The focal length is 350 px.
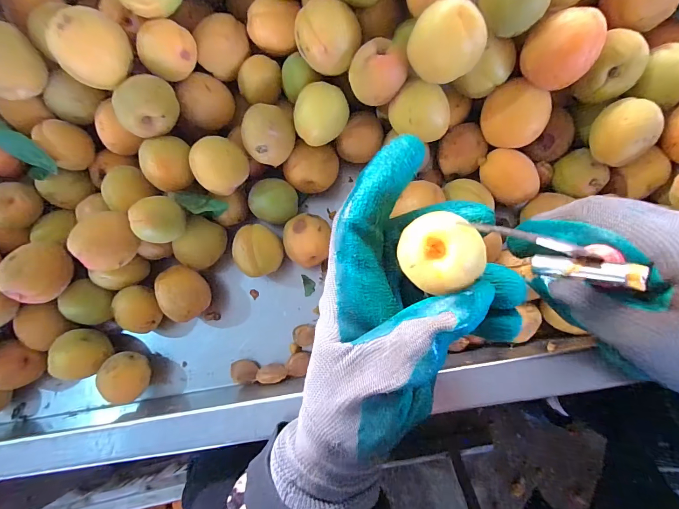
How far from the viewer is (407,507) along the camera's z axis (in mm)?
618

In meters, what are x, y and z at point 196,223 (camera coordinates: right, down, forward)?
(-0.115, -0.025, 0.279)

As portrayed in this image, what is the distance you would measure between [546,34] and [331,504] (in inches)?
11.47

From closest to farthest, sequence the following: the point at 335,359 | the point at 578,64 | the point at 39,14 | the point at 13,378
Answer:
1. the point at 335,359
2. the point at 578,64
3. the point at 39,14
4. the point at 13,378

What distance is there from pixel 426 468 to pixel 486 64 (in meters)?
0.677

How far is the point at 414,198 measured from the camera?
259 millimetres

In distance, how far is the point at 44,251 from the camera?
271 millimetres

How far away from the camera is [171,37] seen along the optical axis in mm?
236

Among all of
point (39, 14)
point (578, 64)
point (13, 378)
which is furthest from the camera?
point (13, 378)

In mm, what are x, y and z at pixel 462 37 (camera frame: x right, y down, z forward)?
(71, -125, 199)

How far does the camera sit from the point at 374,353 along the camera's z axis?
14.9cm

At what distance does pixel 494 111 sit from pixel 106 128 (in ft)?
0.960

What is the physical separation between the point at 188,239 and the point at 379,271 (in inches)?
7.03

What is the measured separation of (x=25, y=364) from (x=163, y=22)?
29.3 centimetres

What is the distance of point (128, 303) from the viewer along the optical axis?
282mm

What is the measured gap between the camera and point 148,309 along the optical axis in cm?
28.7

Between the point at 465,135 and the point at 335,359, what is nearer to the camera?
the point at 335,359

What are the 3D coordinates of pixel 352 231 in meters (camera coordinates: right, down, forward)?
(0.006, -0.011, 0.165)

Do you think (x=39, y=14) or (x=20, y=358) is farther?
(x=20, y=358)

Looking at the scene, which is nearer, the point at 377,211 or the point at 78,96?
the point at 377,211

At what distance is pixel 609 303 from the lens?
0.521 feet

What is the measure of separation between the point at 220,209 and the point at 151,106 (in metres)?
0.083

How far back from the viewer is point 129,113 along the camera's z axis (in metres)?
0.239
